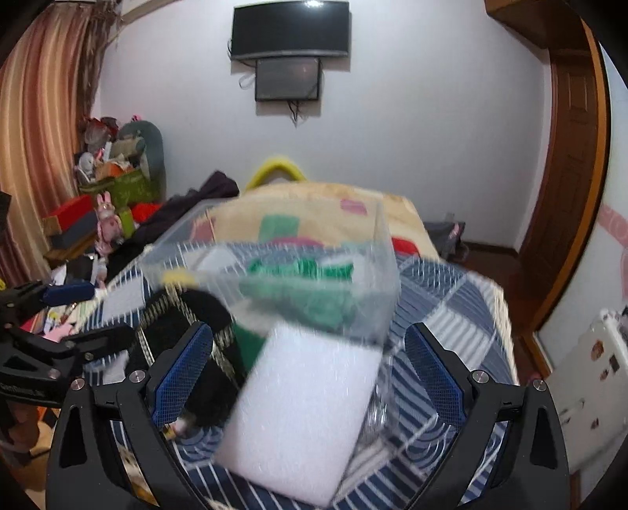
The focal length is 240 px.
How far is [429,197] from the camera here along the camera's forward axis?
1532mm

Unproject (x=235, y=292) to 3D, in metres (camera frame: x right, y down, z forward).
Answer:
(-0.060, 0.027, 0.197)

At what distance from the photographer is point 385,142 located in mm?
1362

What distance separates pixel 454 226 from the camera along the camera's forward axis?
141.3 centimetres

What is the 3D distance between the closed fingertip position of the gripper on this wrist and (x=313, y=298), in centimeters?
5.7

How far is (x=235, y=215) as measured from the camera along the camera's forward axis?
334 millimetres

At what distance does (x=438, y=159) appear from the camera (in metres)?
1.37

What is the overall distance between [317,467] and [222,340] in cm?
10.1

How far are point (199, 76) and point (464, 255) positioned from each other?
222.2 centimetres

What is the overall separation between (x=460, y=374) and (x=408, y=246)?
0.57 meters

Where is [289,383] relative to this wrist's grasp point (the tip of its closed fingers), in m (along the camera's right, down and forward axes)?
(-0.012, 0.039, 0.006)

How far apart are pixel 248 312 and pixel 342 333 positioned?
0.09 meters

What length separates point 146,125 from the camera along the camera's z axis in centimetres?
126.8

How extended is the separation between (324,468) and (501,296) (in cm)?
33.1

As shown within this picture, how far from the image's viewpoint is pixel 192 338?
0.09 metres

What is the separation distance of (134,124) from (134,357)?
1933mm

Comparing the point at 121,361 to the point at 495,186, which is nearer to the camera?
the point at 121,361

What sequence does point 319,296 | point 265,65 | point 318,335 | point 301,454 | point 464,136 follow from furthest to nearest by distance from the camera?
1. point 464,136
2. point 265,65
3. point 319,296
4. point 318,335
5. point 301,454

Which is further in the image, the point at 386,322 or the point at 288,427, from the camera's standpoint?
the point at 386,322

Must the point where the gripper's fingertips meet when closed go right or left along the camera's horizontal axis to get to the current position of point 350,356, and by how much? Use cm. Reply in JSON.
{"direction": "right", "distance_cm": 2.7}

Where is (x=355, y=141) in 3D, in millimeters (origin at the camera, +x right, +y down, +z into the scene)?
(302, -760, 1382)

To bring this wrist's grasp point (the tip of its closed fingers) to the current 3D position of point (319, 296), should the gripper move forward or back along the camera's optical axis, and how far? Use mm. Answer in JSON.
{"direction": "forward", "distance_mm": 53}

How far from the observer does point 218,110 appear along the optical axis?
1.31 m

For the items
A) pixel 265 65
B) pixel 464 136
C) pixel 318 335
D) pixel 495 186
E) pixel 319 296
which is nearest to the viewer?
pixel 318 335

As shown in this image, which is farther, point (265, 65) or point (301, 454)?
point (265, 65)

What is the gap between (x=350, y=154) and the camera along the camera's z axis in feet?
4.71

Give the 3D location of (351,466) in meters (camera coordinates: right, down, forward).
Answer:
(0.032, 0.147, 0.125)
